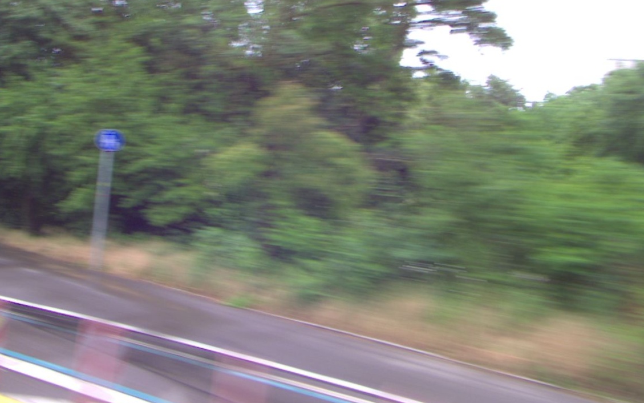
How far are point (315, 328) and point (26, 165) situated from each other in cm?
847

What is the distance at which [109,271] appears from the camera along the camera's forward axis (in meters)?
11.1

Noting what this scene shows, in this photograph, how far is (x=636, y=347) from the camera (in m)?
6.67

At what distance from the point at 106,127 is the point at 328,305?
20.0ft

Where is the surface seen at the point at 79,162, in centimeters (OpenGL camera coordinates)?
(-507, 79, -1145)

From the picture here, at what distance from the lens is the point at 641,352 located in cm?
659

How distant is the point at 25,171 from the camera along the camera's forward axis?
41.5ft

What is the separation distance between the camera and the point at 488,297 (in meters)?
7.82

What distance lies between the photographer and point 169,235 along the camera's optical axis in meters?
13.5

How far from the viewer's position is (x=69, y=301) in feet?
25.7

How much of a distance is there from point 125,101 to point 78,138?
4.28 feet

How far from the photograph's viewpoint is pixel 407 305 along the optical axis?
804cm

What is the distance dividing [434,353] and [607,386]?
1.95m

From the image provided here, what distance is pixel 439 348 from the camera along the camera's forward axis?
7.40 metres

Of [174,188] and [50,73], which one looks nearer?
[174,188]

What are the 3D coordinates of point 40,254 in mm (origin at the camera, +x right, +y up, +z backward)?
(-6434, -1160, -12375)

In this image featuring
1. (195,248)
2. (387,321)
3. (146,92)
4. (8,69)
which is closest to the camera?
(387,321)

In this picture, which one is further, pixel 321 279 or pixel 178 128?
pixel 178 128

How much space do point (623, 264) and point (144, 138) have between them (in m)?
9.28

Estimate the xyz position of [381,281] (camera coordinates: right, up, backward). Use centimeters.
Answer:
(94, -123, -907)

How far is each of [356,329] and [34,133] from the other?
817 cm

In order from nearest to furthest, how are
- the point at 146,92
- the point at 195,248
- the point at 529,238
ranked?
the point at 529,238, the point at 195,248, the point at 146,92

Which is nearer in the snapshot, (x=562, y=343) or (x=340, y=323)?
(x=562, y=343)
